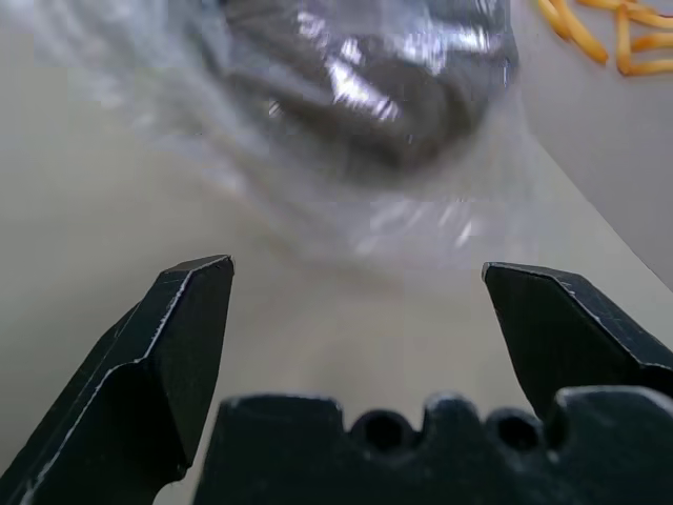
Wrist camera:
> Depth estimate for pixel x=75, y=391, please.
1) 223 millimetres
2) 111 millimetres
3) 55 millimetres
3
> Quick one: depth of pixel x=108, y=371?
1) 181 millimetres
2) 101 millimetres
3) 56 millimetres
3
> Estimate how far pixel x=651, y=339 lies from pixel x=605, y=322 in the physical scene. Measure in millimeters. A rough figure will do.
6 millimetres.
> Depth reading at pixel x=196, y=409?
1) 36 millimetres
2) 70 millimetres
2
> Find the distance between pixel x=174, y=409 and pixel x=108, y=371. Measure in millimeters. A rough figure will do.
12 millimetres.
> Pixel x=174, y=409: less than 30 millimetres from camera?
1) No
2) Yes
1
